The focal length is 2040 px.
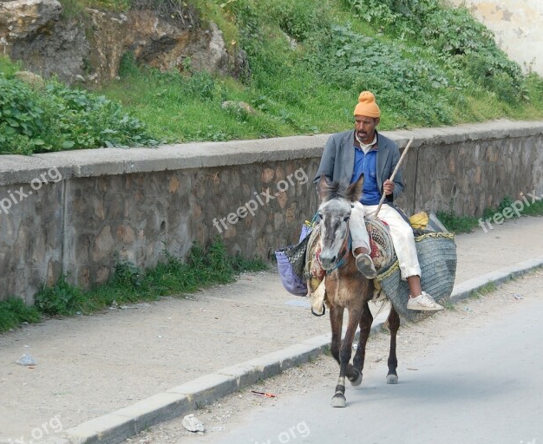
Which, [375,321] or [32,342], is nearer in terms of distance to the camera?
[32,342]

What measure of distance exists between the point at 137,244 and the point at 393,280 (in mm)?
5880

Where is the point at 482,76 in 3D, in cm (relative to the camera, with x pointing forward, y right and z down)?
(4044, 419, -288)

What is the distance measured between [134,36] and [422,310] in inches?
489

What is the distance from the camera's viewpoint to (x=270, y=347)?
1777 cm

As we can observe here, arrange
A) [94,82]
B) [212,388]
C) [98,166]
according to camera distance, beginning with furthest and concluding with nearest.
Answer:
1. [94,82]
2. [98,166]
3. [212,388]

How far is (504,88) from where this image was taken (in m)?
40.3

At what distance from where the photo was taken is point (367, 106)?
15.6 metres

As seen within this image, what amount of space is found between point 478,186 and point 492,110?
132 inches

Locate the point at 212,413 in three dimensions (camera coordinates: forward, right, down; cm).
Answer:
(1445, -42, 136)

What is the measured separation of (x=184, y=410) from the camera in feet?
46.6

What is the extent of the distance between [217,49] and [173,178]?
24.6ft

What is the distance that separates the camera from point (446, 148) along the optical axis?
3287cm

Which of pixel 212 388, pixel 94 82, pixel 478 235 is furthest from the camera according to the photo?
pixel 478 235

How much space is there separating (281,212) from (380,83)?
9.10 metres

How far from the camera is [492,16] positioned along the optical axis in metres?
45.2

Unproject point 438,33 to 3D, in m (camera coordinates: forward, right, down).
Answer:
(41.45, 3.40, -3.84)

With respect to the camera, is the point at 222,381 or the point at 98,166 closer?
the point at 222,381

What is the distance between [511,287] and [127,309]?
300 inches

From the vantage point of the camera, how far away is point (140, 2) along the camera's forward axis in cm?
2776

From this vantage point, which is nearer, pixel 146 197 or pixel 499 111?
pixel 146 197

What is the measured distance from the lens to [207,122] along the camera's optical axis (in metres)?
25.0

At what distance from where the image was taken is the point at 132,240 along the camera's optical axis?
20.6 meters
